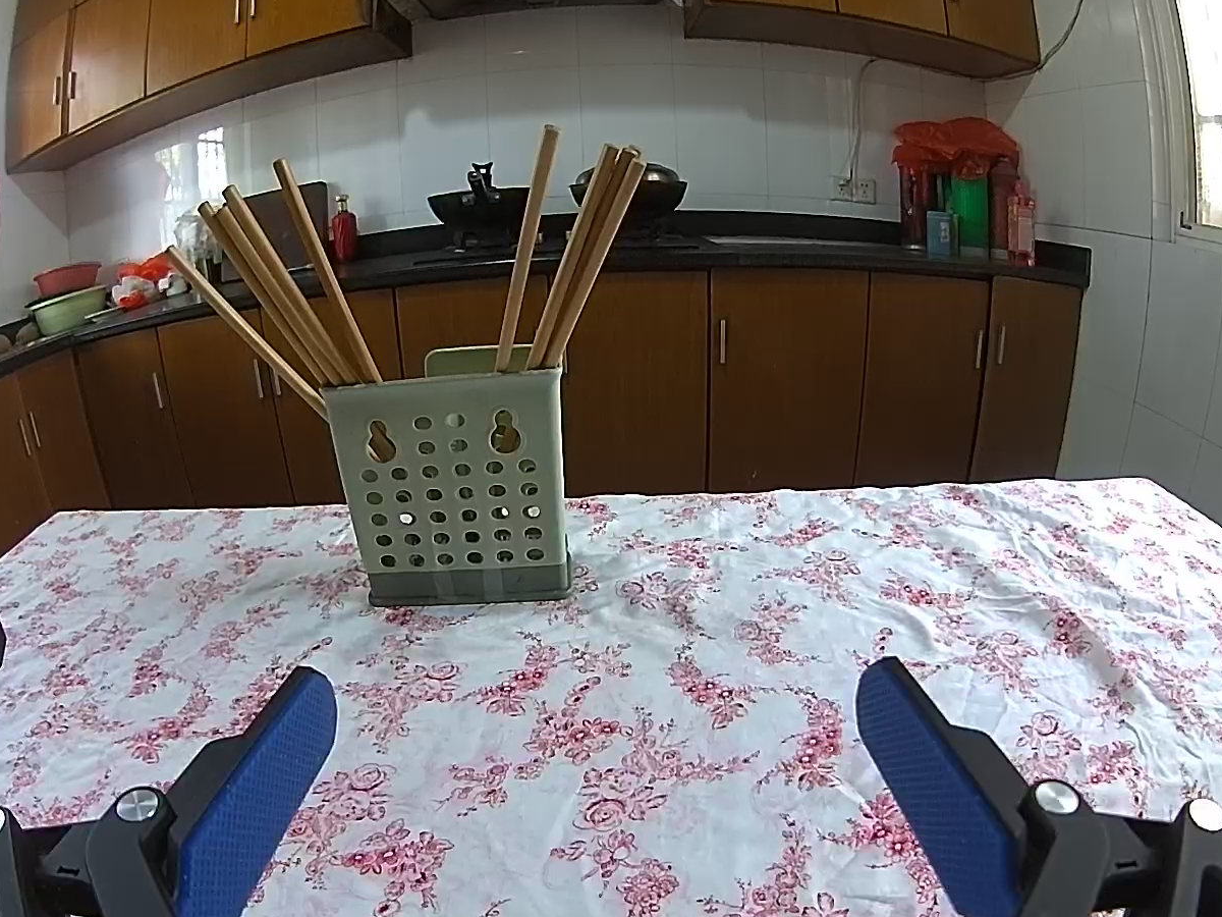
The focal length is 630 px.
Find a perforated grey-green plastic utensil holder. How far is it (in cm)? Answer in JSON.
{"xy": [448, 457], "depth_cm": 33.7}
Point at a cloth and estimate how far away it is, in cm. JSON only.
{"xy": [601, 876], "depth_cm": 20.4}
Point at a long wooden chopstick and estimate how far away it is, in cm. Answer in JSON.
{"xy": [629, 177], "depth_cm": 25.1}
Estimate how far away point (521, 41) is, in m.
1.632
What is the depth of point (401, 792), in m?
0.241
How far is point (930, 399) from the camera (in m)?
1.519
